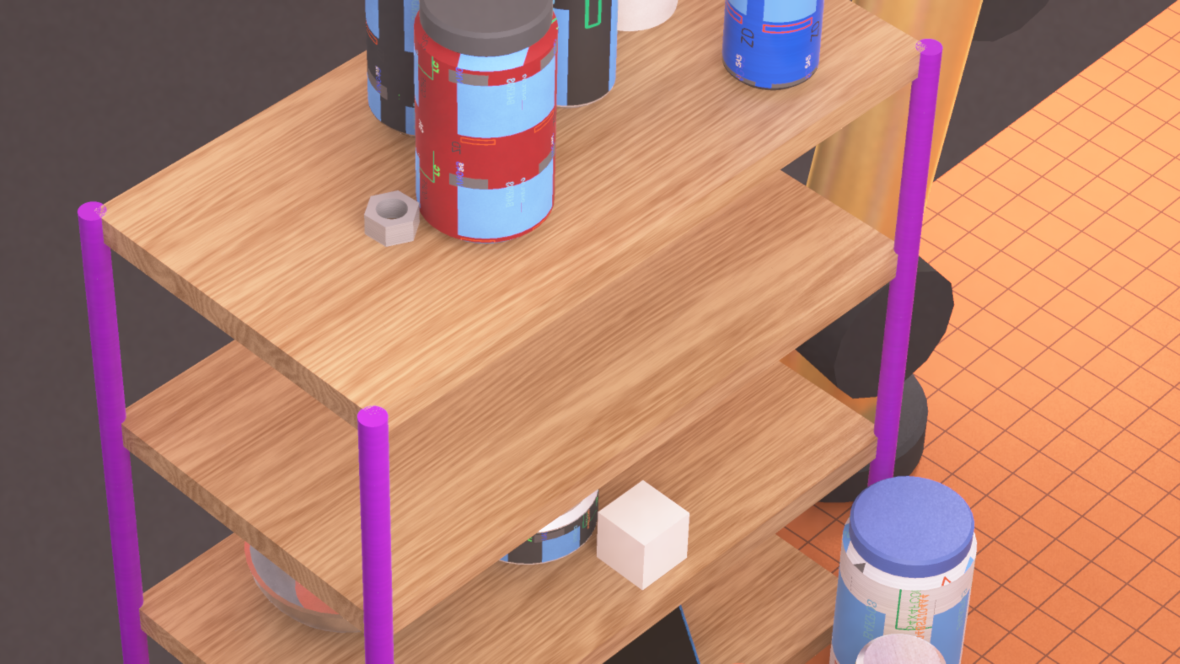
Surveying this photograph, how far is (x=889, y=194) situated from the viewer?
2.174 metres

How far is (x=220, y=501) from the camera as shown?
1.862 m

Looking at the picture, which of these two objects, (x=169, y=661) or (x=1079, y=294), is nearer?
(x=1079, y=294)

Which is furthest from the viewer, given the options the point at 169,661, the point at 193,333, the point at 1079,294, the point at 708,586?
the point at 193,333

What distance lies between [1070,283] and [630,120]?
2.265 feet

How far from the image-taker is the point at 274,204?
1812 millimetres

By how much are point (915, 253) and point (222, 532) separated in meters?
1.299

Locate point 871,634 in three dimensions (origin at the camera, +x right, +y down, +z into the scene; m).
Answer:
(0.171, 0.184, 2.112)

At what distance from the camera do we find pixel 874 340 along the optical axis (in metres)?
2.222

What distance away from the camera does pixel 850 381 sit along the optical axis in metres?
2.232

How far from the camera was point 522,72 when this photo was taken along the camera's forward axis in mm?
1716

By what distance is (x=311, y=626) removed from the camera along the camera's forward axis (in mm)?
1970

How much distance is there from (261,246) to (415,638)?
307 millimetres

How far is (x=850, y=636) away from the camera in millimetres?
2129

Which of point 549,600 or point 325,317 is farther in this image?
point 549,600

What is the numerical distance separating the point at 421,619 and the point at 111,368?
25.2 cm

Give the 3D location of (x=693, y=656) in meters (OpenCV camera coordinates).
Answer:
(0.064, 0.203, 2.174)

